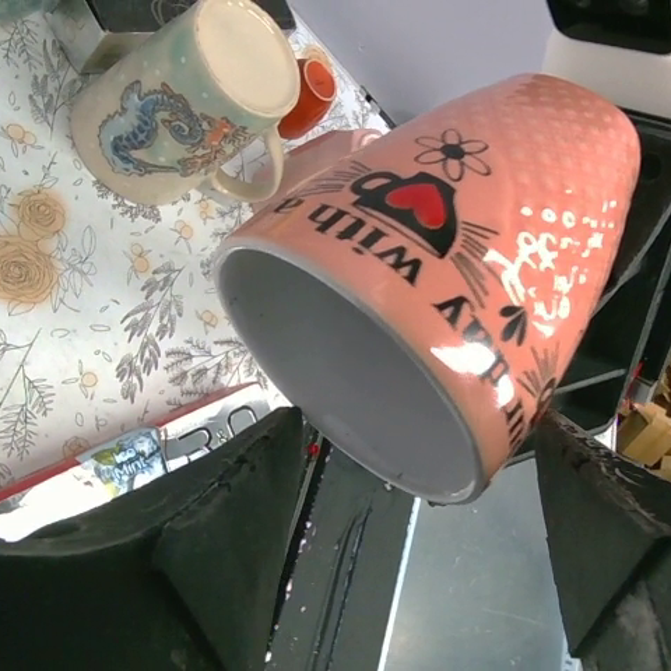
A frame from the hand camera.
[request] Give me the longest visible dimension of the orange mug at (x=410, y=280). (Unit: centimetres)
[reply] 10.0
[request] How wide is the orange mug at (x=410, y=280), for grasping purposes? (Unit: centimetres)
[reply] 5.7
